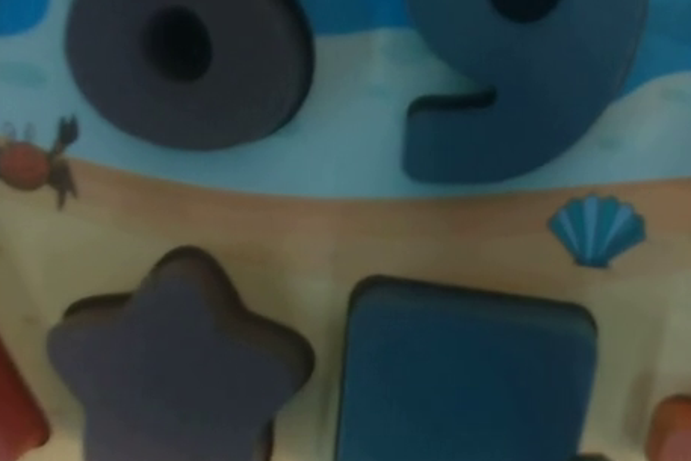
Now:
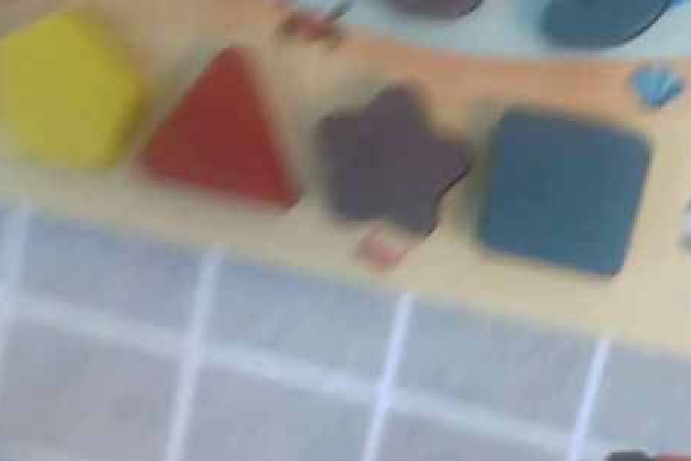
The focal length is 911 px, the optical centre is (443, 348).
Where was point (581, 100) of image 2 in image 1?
[478, 259]
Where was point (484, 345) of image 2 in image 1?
out of view
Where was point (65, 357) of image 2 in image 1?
out of view
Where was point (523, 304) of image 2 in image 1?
out of view
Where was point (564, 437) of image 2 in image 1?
out of view
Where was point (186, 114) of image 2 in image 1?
out of view
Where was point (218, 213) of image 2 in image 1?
out of view
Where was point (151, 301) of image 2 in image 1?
out of view
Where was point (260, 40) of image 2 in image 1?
out of view
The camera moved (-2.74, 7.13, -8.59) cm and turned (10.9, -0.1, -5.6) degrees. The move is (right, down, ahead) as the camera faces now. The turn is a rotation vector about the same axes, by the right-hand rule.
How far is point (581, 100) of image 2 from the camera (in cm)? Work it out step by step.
Match in image 1: (478, 259)
Lens distortion: small
With the camera's turn undone = (478, 259) rotated by (-10.9, 0.1, 5.6) degrees = (480, 436)
Disparity in y = 436 - 100 = 336 px
Pixels from centre = 436 - 348 = 88 px
Depth = (focal length * move down - pixels from centre * move ahead) / disparity = (911 * 7.13 - 88 * (-8.59)) / 336 = (6495.43 - (-755.92)) / 336 = 7251.35 / 336 = 21.6 cm
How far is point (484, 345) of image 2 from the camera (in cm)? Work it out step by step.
Match in image 1: out of view, so can't triangulate
Depth ~ 22.8 cm
